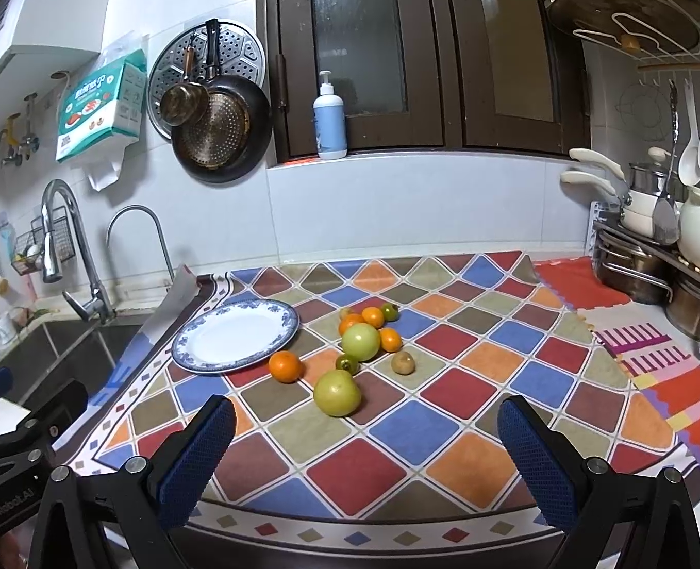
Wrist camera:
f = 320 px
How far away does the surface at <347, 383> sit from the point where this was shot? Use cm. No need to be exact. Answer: That's 31 cm.
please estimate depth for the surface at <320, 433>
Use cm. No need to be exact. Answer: Somewhere near 30 cm.
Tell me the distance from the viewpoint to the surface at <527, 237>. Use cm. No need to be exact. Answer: Maybe 63 cm.
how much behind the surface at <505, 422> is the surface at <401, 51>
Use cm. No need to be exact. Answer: 46 cm, approximately.
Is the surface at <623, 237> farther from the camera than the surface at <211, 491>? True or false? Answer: true
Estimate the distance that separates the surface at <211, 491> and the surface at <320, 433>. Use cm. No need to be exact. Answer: ~13 cm
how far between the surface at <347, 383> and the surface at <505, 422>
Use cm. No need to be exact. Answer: Somewhere around 23 cm.
